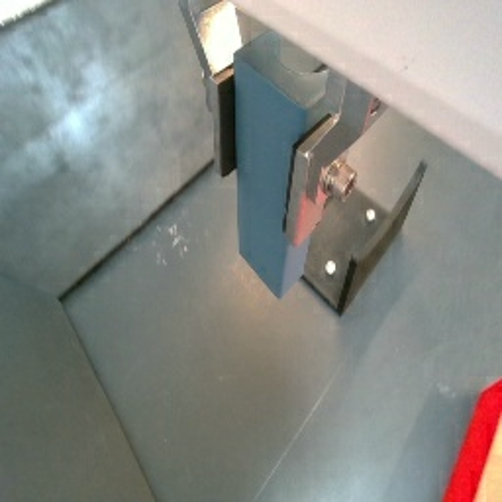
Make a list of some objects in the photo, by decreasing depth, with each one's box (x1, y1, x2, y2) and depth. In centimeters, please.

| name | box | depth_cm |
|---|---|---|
| black metal bracket | [304, 163, 426, 314] | 34.8 |
| red object | [443, 380, 502, 502] | 22.3 |

